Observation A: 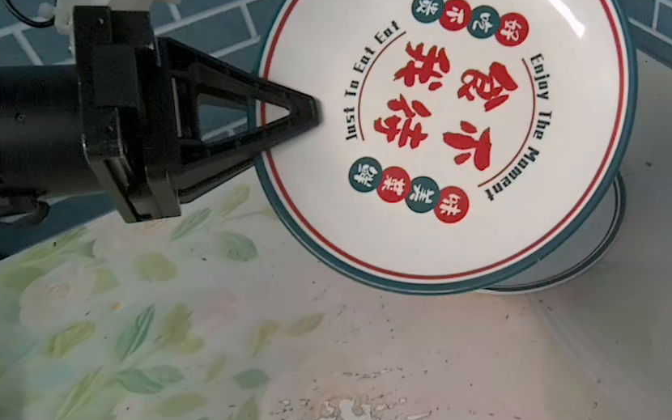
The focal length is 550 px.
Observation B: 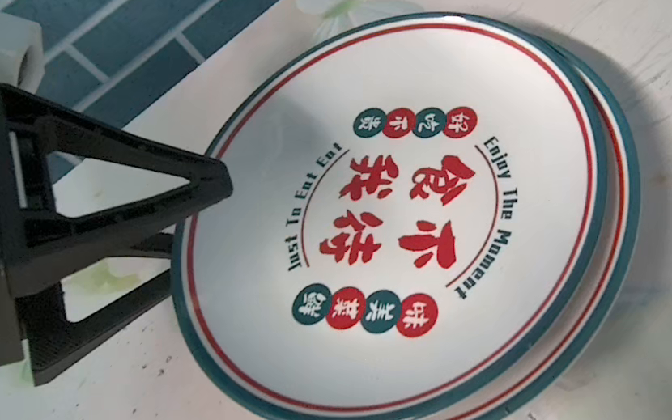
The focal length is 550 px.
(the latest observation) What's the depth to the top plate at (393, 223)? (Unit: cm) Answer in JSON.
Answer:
{"answer_cm": 25.8}
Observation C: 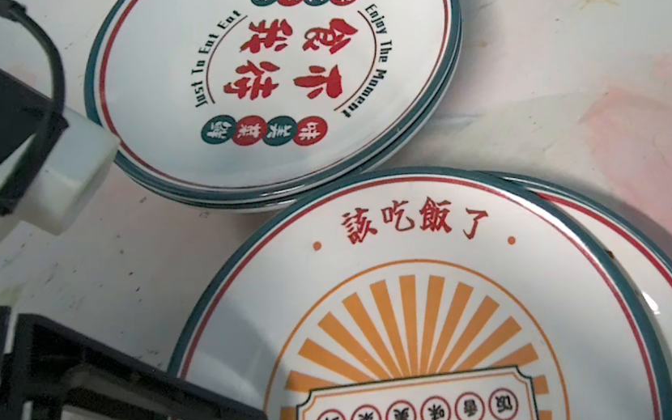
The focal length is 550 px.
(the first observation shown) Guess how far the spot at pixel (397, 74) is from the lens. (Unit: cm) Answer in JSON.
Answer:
{"answer_cm": 28.1}
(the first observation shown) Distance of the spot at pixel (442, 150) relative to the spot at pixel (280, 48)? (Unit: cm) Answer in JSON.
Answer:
{"answer_cm": 9.7}
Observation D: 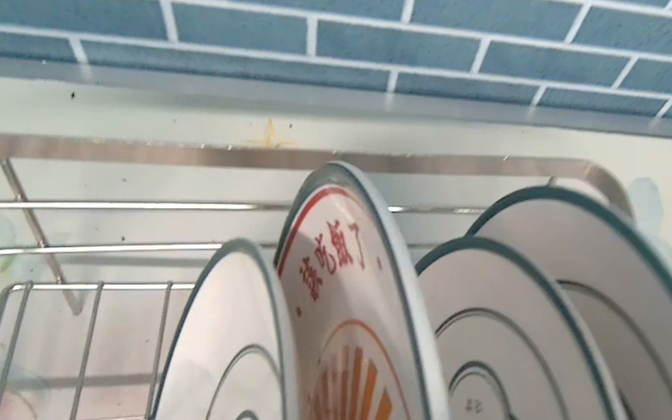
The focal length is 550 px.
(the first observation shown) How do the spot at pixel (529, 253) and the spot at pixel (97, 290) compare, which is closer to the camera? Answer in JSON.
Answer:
{"answer": "spot at pixel (529, 253)"}
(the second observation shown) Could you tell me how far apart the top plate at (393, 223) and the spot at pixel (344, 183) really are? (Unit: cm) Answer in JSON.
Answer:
{"answer_cm": 3.7}
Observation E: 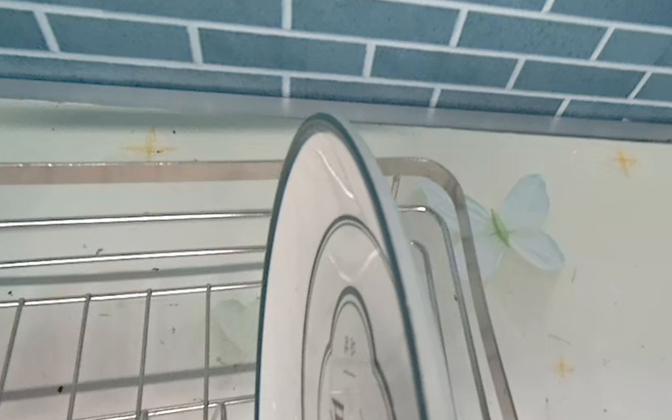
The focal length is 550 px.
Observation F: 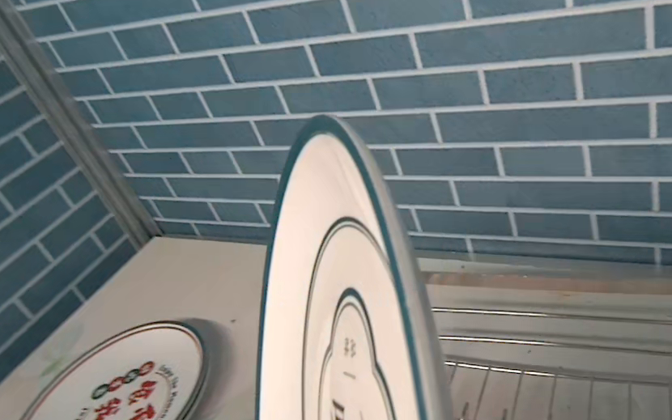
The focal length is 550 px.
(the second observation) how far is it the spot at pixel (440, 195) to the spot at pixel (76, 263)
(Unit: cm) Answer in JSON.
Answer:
{"answer_cm": 14.3}
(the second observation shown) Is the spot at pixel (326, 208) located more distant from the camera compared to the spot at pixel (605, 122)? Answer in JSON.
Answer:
{"answer": true}
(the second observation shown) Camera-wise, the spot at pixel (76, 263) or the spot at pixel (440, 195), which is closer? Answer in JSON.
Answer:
{"answer": "spot at pixel (76, 263)"}
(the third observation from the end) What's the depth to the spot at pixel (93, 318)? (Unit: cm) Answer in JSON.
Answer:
{"answer_cm": 32.2}
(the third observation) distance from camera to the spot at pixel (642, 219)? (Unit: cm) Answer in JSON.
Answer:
{"answer_cm": 22.9}
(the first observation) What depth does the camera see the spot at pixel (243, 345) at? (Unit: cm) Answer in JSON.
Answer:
{"answer_cm": 46.3}
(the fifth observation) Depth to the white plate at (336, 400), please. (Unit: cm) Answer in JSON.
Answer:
{"answer_cm": 16.5}
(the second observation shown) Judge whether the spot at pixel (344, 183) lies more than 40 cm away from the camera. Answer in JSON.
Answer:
{"answer": false}
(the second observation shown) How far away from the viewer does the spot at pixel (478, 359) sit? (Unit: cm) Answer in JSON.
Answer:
{"answer_cm": 19.1}
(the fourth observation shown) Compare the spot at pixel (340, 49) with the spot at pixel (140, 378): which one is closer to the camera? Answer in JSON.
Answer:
{"answer": "spot at pixel (140, 378)"}
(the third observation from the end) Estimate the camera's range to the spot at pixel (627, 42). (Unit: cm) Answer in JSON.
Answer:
{"answer_cm": 38.3}
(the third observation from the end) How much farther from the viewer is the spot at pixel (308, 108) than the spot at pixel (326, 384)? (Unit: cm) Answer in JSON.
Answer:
{"answer_cm": 25.3}
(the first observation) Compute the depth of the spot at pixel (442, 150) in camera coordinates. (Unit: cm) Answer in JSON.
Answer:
{"answer_cm": 27.1}
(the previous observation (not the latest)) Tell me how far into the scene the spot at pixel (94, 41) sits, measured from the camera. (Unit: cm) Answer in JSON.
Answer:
{"answer_cm": 42.7}
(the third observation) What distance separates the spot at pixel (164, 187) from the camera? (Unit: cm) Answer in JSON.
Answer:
{"answer_cm": 27.7}
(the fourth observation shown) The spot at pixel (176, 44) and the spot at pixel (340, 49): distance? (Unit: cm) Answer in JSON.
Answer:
{"answer_cm": 11.3}
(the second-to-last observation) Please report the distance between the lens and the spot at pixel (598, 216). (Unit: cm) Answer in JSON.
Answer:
{"answer_cm": 41.3}
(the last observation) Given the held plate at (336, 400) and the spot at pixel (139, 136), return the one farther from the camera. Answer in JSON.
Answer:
{"answer": "spot at pixel (139, 136)"}
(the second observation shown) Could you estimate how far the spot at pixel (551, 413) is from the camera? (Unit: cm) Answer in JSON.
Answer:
{"answer_cm": 19.6}
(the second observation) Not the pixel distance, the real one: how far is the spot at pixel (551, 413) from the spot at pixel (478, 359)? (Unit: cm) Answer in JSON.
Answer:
{"answer_cm": 3.7}
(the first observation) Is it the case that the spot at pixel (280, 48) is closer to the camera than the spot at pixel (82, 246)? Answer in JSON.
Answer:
{"answer": true}
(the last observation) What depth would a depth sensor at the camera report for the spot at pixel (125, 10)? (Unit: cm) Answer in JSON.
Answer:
{"answer_cm": 70.8}
